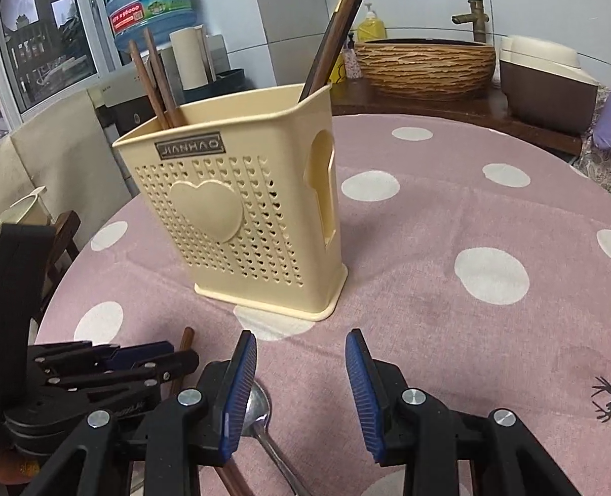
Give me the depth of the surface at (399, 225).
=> approx. 30.2 cm
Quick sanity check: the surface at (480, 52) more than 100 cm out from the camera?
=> no
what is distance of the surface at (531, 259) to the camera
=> approx. 23.2 cm
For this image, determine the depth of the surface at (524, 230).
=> approx. 26.4 cm
